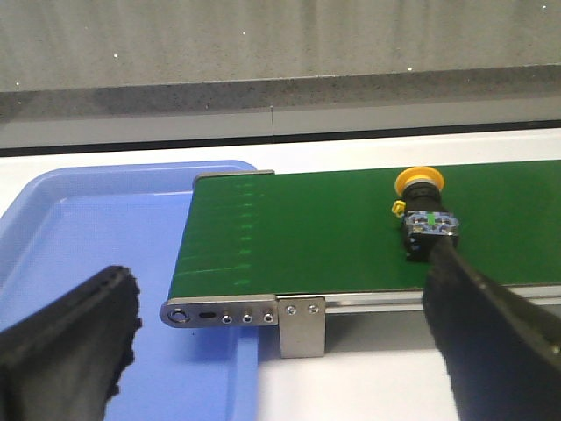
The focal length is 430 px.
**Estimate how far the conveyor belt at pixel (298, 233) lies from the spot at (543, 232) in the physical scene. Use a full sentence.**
The conveyor belt at pixel (298, 233) lies at a distance from the spot at (543, 232) of about 18.9 cm.

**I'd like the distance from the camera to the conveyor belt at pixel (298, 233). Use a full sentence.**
The distance between the camera and the conveyor belt at pixel (298, 233) comes out to 34.9 cm.

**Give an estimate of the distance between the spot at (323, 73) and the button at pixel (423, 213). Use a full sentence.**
The distance of the spot at (323, 73) from the button at pixel (423, 213) is about 28.7 cm.

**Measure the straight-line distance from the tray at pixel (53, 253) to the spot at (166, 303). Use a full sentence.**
The tray at pixel (53, 253) and the spot at (166, 303) are 20.7 cm apart.

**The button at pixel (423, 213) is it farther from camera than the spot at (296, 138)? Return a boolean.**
false

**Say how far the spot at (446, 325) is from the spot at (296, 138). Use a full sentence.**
In the real scene, the spot at (446, 325) and the spot at (296, 138) are separated by 51.0 cm, point to point.

